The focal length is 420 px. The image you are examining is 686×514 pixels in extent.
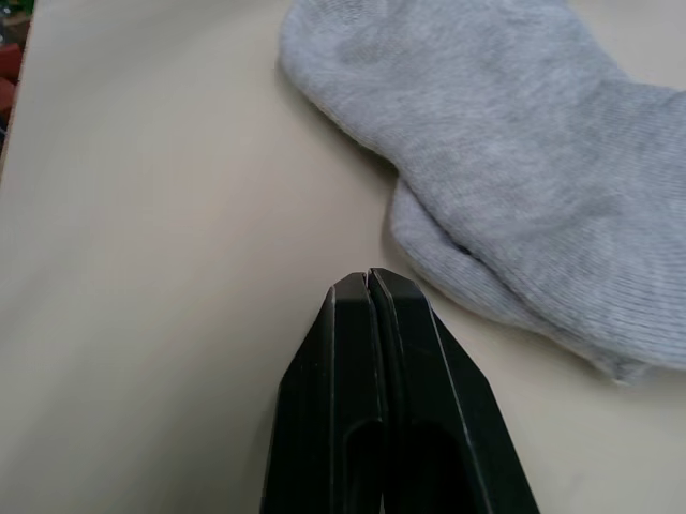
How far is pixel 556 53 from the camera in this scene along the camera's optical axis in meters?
0.133

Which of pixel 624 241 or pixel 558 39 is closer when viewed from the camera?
pixel 624 241

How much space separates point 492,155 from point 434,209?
22 millimetres

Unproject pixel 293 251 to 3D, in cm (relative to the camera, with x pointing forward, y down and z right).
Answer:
(10.8, -0.1, -1.3)

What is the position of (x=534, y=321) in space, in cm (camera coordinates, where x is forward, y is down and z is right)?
(8.1, 1.3, 3.7)

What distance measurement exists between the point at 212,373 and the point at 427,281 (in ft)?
0.170

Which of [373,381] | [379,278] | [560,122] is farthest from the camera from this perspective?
[560,122]

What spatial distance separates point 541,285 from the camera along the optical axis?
7.9 cm

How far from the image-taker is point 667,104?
0.112 meters

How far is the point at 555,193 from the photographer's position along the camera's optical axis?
0.323 ft

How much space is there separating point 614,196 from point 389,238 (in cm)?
5.3

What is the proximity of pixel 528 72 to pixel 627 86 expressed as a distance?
0.028m

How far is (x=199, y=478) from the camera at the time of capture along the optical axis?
0.258ft

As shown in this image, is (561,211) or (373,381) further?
(561,211)

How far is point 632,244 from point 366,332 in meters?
0.058

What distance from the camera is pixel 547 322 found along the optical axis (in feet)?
0.263

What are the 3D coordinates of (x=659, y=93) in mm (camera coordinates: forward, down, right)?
(115, -45, 88)

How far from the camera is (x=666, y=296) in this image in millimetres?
76

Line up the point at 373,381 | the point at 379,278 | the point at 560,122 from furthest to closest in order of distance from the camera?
the point at 560,122
the point at 379,278
the point at 373,381

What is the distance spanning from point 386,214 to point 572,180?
0.046 meters

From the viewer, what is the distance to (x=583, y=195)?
0.097m

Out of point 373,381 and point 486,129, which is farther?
point 486,129

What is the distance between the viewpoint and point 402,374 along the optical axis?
0.060m
